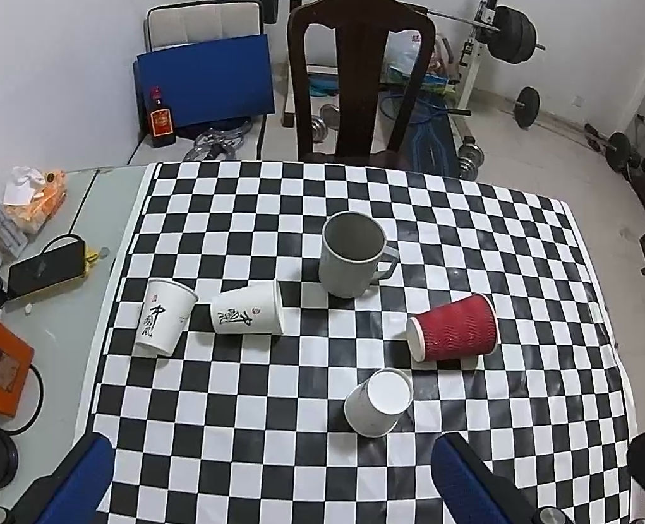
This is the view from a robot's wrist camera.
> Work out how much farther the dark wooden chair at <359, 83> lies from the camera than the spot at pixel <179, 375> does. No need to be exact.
57 cm.
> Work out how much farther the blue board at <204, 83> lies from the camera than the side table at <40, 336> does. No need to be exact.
65 cm.
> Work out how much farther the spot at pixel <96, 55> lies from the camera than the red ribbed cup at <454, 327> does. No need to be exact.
32 cm.
